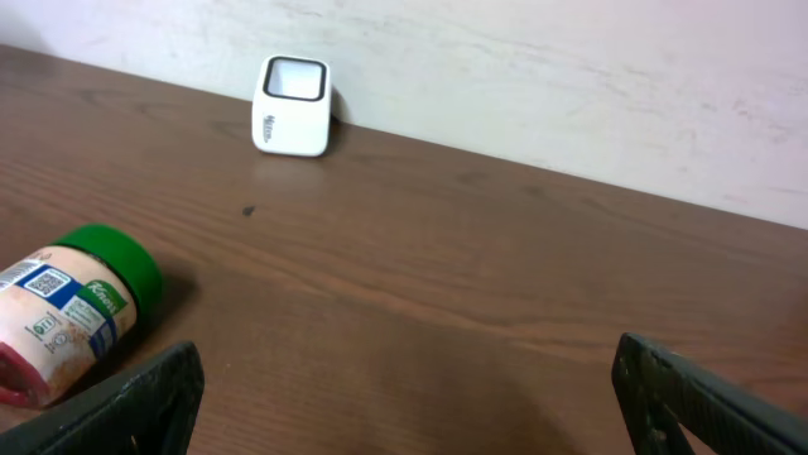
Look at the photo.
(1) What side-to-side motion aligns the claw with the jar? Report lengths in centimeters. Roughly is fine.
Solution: 17 centimeters left, more or less.
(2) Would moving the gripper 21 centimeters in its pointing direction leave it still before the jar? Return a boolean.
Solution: False
